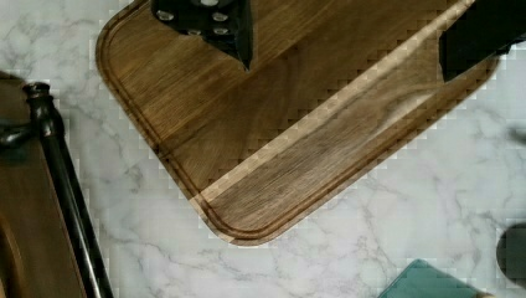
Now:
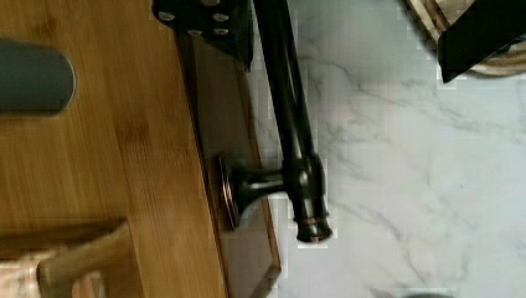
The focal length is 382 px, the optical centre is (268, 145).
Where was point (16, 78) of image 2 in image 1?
out of view
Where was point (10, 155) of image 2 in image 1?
out of view
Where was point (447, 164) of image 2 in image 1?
out of view
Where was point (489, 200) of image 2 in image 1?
out of view
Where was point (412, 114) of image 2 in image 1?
[207, 273]
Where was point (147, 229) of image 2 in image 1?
out of view
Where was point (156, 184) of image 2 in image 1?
out of view
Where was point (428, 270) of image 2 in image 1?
out of view
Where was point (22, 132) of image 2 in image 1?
out of view
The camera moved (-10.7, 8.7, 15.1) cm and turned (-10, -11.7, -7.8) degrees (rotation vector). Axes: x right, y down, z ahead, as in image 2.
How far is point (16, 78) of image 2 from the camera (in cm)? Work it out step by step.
Same point in image 1: out of view, so can't triangulate
Depth by eye ≈ 20.0 cm
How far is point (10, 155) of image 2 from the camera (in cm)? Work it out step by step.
Same point in image 1: out of view, so can't triangulate
Depth by eye ≈ 24.9 cm
